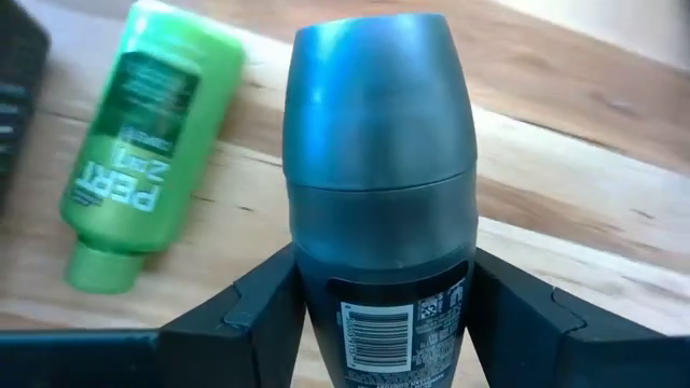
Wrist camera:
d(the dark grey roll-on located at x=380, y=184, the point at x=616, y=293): 169mm
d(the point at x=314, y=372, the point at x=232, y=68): 131mm
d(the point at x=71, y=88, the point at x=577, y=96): 212mm
